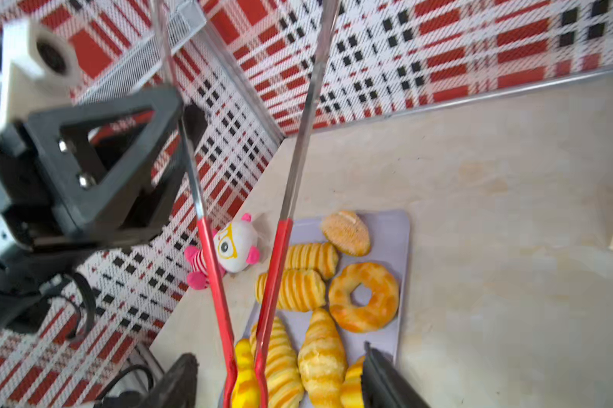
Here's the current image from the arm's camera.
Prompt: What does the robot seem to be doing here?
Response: It seems to be reaching with long red-tipped tongs to pick up or place bread pieces on a tray.

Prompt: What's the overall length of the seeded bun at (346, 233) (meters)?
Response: Maybe 0.089 m.

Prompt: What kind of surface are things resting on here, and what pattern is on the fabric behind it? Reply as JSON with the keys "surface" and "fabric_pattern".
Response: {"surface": "pale beige tabletop", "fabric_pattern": "red, white and black plaid"}

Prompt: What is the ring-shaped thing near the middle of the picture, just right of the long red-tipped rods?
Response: A bagel-like bread ring

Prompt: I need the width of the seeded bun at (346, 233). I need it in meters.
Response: I'd estimate 0.061 m.

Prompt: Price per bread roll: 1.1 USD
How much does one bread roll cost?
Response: One bread roll costs 1.1 USD.

